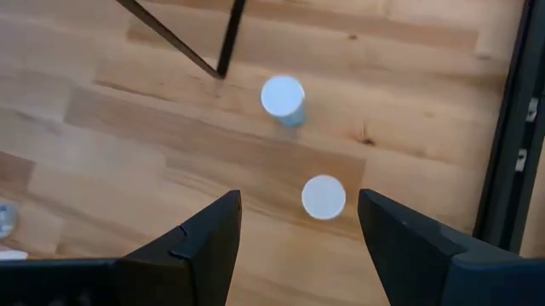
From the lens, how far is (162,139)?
25.1cm

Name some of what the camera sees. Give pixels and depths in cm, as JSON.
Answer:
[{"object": "amber bottle", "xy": [324, 195], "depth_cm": 16.5}, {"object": "blue bottle", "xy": [283, 96], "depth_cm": 17.2}]

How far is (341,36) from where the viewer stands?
23.4cm

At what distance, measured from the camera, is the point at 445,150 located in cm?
21.5

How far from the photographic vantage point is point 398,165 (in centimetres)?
22.0

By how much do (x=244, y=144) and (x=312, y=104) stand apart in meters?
0.068

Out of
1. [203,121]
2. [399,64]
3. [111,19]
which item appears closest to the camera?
[399,64]

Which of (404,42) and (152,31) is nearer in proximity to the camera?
(404,42)

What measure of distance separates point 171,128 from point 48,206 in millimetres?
146

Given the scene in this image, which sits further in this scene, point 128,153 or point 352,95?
point 128,153

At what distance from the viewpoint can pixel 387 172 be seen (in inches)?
8.68

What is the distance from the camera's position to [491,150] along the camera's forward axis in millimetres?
208

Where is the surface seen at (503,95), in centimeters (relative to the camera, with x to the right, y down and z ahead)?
(17.5, -4.4, 21.1)

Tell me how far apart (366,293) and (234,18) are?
26.1 cm

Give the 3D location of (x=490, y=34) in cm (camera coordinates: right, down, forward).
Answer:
(16.8, -9.4, 21.6)

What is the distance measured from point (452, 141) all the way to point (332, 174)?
0.097 metres

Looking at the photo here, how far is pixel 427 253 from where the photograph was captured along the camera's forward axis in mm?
65

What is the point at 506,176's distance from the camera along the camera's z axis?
189mm
